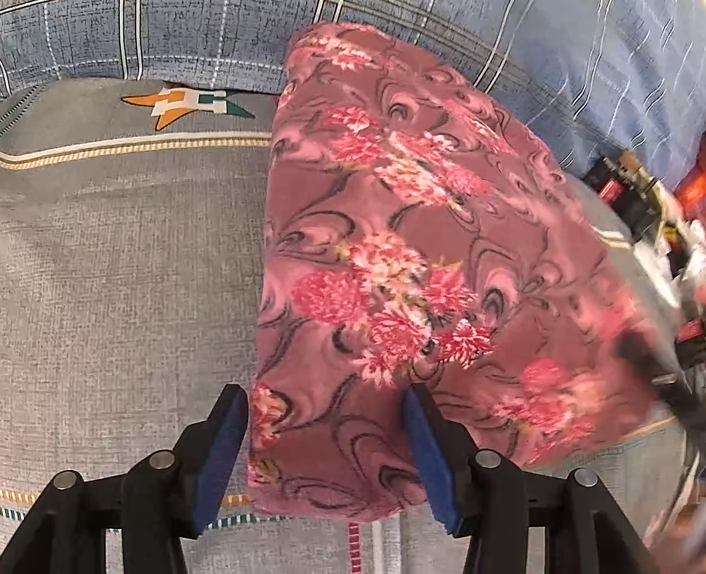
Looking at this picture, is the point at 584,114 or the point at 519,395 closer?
the point at 519,395

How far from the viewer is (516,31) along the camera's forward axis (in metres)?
0.227

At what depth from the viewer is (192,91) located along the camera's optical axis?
0.672 ft

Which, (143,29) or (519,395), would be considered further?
(143,29)

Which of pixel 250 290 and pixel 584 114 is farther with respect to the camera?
pixel 584 114

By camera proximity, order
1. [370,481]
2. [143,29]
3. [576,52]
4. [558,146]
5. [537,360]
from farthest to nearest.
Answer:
1. [558,146]
2. [576,52]
3. [143,29]
4. [537,360]
5. [370,481]

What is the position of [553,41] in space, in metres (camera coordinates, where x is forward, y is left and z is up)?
(0.234, -0.198, 0.238)

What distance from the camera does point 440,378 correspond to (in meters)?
0.116

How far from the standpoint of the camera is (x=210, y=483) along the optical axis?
2.69 inches

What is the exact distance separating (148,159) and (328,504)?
0.186 meters

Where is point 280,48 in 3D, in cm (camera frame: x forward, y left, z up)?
(22.5, 5.3, 18.9)

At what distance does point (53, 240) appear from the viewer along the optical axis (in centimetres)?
12.1

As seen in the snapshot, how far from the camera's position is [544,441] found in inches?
4.82

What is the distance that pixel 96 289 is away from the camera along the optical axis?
12.0cm

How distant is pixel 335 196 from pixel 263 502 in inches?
4.23

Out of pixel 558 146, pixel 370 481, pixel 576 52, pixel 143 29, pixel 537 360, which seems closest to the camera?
pixel 370 481

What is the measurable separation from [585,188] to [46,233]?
1.513 feet

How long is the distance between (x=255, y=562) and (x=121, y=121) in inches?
9.66

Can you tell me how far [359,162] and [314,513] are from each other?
0.424 feet

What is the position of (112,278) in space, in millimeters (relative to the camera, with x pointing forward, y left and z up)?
(125, 103, 5)

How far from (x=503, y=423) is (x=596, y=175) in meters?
0.402

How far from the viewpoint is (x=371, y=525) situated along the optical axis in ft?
0.391

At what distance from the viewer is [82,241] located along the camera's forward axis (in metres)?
0.126
